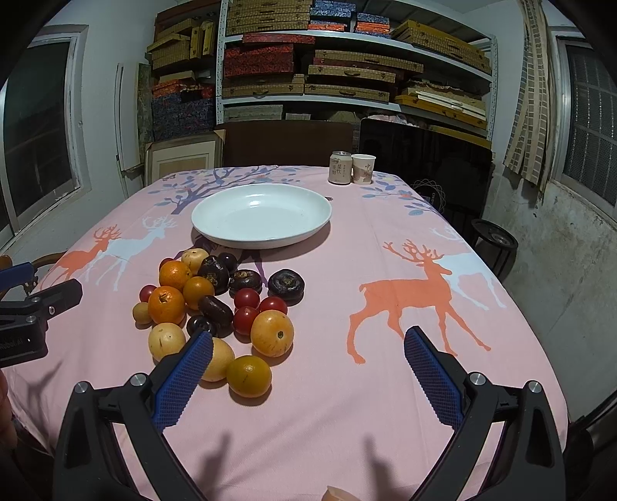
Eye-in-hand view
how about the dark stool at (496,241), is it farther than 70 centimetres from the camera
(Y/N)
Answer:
Y
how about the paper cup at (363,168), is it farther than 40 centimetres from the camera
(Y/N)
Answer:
Y
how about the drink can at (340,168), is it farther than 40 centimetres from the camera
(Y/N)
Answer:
Y
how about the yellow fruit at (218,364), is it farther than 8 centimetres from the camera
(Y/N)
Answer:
Y
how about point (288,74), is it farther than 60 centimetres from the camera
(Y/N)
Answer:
Y
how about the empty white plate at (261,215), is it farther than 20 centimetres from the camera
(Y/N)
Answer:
Y
